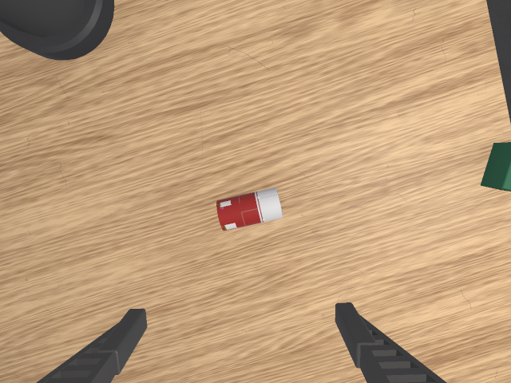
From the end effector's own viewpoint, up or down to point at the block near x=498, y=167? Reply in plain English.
Looks like up.
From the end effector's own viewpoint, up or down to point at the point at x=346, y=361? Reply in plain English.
Looks like down.
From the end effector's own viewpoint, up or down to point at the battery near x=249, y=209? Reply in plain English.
Looks like up.
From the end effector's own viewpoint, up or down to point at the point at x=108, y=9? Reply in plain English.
Looks like up.
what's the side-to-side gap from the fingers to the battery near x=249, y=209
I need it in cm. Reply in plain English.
Roughly 0.3 cm to the right.
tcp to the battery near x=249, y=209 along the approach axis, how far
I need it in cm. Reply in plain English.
About 8.2 cm along the axis.
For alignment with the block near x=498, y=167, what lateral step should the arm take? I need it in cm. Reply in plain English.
From here, 20.6 cm to the right.
